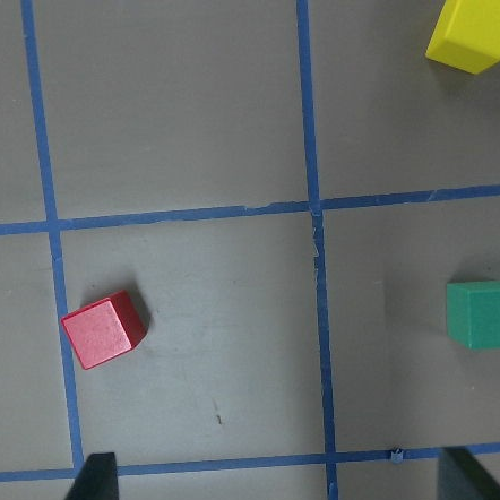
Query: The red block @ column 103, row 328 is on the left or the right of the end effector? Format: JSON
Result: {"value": "left"}
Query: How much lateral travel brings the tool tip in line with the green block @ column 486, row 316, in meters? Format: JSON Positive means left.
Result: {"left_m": -0.19}
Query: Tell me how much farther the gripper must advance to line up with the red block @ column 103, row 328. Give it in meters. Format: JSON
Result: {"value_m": 0.28}
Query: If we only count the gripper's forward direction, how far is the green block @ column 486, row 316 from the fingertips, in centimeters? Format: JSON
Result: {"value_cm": 27}
